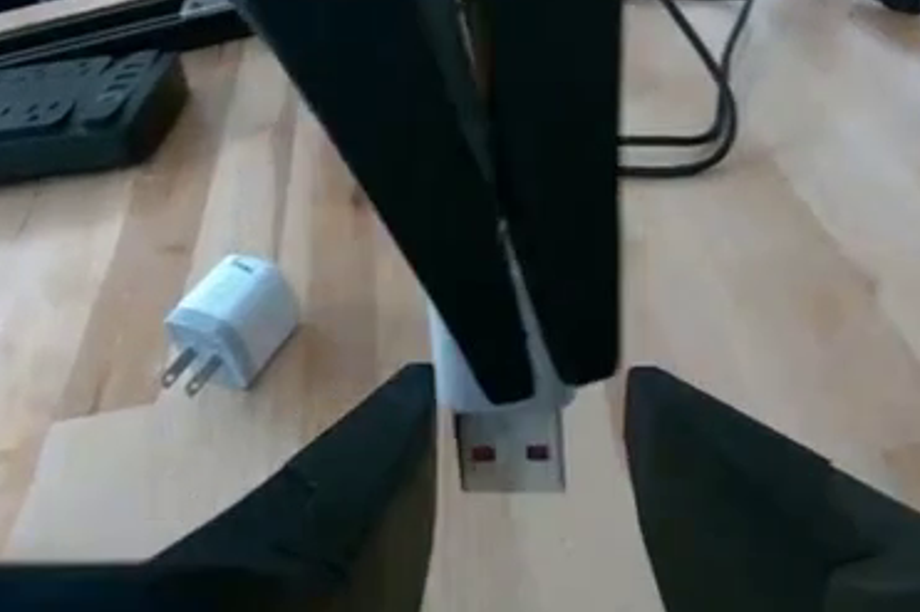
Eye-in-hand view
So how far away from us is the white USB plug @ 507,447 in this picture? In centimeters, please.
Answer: About 8.3 cm.
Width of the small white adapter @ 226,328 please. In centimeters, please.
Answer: 4.1 cm
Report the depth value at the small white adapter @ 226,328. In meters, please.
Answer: Depth: 0.290 m.
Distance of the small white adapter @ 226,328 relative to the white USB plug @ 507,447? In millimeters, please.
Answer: approx 225 mm
